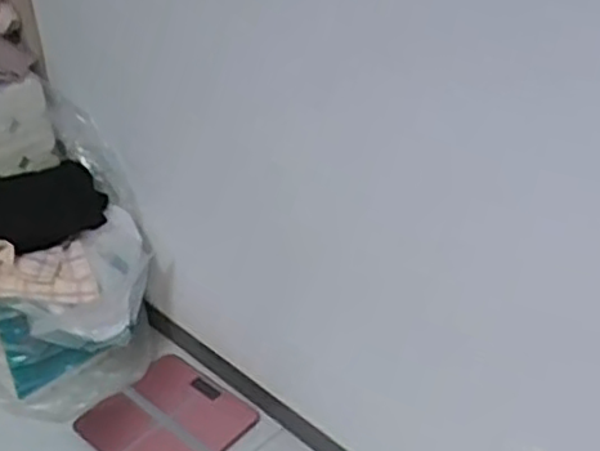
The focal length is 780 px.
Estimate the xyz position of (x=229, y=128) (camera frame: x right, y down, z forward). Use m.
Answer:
(-0.116, -0.160, 1.284)

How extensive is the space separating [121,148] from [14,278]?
0.33 meters

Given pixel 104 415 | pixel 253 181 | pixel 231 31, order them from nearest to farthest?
pixel 231 31, pixel 253 181, pixel 104 415

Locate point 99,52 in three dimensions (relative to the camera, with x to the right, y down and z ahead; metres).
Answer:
(-0.363, -0.313, 1.404)

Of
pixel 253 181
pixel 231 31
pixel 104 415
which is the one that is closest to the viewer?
pixel 231 31

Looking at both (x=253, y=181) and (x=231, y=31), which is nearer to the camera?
(x=231, y=31)

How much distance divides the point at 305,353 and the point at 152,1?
653 millimetres

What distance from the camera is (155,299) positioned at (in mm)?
1684

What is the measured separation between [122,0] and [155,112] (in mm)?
221

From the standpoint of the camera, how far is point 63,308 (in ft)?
4.60

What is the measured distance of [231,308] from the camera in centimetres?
154.0

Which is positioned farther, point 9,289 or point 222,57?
point 9,289

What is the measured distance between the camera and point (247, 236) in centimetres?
143.8

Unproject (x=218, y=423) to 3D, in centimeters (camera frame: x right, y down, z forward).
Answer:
(-16.0, 38.9, 150.8)

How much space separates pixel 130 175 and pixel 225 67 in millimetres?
461

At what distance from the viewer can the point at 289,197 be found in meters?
1.31

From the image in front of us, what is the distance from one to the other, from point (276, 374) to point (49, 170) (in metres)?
0.62

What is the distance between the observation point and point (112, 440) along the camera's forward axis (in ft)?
4.86

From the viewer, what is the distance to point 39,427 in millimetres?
1537

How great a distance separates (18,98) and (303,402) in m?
0.81

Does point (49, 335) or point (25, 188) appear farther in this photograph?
point (25, 188)

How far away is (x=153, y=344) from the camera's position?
5.548 feet

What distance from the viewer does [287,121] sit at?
1176mm
